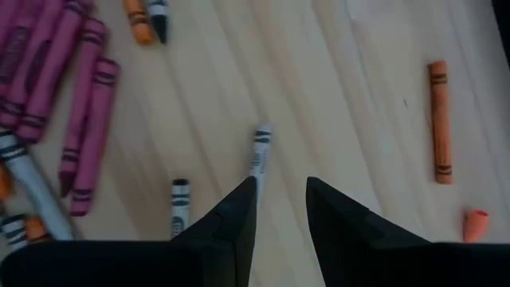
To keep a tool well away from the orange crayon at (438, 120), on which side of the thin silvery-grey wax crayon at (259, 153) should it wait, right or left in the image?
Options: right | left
left
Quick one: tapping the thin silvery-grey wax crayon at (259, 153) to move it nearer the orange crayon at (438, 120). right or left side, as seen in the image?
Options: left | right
left
